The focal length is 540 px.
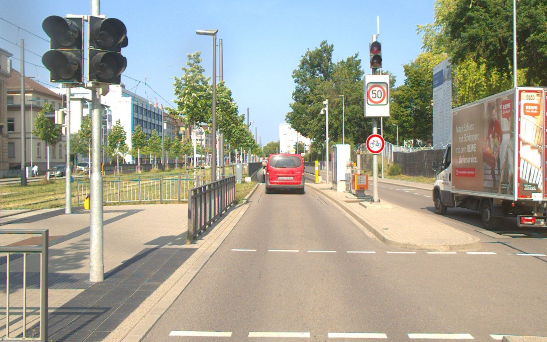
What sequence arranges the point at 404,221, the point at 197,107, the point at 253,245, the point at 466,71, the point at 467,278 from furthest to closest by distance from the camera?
the point at 466,71 → the point at 197,107 → the point at 404,221 → the point at 253,245 → the point at 467,278

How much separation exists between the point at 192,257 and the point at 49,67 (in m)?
3.51

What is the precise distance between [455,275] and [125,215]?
9.83 metres

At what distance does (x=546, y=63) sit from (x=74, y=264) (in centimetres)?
3492

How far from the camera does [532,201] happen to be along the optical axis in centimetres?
1150

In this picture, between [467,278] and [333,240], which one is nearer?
[467,278]

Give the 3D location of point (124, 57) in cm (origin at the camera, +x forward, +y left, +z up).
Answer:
(649, 179, 130)

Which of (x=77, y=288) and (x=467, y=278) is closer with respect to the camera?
(x=77, y=288)

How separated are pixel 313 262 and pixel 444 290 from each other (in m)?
2.36

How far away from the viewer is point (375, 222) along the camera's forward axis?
40.9 ft

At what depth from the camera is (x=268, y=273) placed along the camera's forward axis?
731 centimetres

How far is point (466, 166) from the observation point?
13689mm

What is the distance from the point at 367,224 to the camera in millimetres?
12668

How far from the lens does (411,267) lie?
7835mm

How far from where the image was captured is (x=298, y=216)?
15.0 metres

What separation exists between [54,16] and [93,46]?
1.85 ft

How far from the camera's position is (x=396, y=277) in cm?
716

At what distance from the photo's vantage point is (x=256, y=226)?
12600 mm

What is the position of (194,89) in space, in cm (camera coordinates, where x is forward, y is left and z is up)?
(2176, 319, 314)

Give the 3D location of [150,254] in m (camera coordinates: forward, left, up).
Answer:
(8.73, 1.99, -1.27)

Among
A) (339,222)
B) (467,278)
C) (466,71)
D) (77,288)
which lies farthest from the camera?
(466,71)

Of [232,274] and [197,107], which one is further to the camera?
[197,107]

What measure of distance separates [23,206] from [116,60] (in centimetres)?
1570
